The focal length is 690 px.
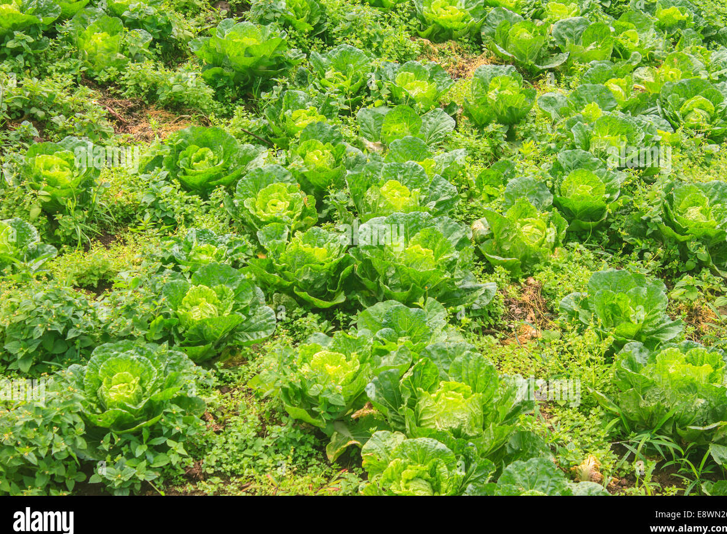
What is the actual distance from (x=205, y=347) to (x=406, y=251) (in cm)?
128

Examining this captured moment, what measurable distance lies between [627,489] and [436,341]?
122 cm

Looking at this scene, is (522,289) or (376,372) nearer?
(376,372)

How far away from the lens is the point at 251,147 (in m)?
5.04

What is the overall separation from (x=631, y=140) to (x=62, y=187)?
4139 millimetres

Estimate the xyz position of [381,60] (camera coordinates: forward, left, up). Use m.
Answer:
(6.06, -0.16, 1.83)

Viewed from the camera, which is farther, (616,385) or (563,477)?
(616,385)

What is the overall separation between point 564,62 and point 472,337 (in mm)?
3611

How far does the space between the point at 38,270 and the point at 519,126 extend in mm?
3772

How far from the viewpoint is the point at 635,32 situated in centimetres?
672

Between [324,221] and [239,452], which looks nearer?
[239,452]

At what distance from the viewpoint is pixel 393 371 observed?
11.3 feet

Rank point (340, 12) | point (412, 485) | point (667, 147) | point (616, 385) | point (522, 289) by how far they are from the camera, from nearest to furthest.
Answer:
1. point (412, 485)
2. point (616, 385)
3. point (522, 289)
4. point (667, 147)
5. point (340, 12)

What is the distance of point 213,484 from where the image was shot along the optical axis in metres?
3.37

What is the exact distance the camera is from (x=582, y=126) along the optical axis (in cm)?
532

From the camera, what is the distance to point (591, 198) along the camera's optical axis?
15.7 ft

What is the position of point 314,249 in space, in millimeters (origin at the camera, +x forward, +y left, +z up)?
(4124, 292, 102)

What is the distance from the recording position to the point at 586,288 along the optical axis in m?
4.44

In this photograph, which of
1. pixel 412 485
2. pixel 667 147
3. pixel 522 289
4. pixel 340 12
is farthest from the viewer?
pixel 340 12

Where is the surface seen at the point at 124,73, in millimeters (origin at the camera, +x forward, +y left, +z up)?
(5763, 2000, 1616)

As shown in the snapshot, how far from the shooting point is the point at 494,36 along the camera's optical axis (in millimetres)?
6673

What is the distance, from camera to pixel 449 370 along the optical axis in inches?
139

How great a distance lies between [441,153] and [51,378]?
10.0 ft
